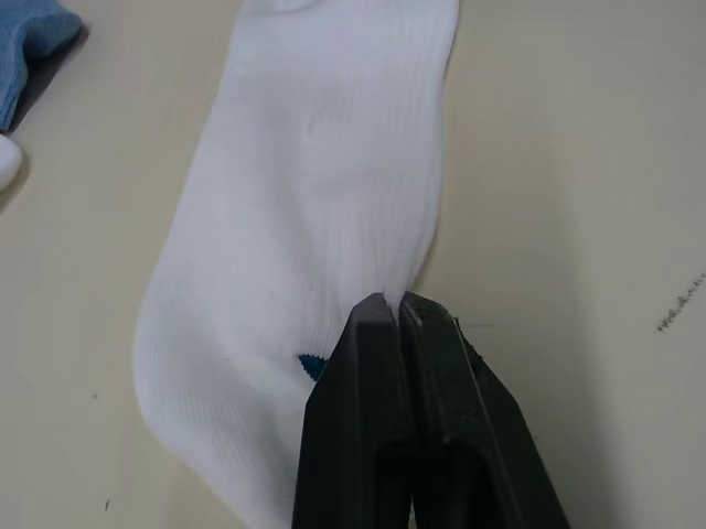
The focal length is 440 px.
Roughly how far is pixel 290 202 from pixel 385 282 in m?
0.037

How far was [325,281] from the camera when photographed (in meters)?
0.103

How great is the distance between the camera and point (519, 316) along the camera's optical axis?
0.104 m

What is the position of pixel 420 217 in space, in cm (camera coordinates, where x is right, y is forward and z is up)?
(1.7, 10.7, 1.1)

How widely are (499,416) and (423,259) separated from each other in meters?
0.050

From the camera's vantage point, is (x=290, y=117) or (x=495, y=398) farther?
(x=290, y=117)

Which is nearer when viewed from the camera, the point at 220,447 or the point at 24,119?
the point at 220,447

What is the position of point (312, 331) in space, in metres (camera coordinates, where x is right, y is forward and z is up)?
(-0.009, 0.100, -0.015)

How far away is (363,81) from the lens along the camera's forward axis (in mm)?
132

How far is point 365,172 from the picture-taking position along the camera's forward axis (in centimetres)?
11.5

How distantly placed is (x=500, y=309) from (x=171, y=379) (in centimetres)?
8.0

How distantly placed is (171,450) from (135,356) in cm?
2.6

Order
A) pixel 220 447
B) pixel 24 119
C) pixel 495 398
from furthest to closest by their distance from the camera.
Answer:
pixel 24 119, pixel 220 447, pixel 495 398

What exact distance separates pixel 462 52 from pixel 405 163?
54 millimetres

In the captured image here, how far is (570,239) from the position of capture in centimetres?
10.9

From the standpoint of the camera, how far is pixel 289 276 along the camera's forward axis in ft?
0.350

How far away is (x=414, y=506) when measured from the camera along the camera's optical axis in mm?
63

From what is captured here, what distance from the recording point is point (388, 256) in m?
0.103

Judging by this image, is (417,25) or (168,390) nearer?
(168,390)

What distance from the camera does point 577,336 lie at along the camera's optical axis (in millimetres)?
99

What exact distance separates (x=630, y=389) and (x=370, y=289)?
0.197 feet

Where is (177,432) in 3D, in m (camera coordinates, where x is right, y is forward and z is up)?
(-0.039, 0.094, -0.037)

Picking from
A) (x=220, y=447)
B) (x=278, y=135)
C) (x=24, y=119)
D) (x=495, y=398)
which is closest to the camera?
(x=495, y=398)
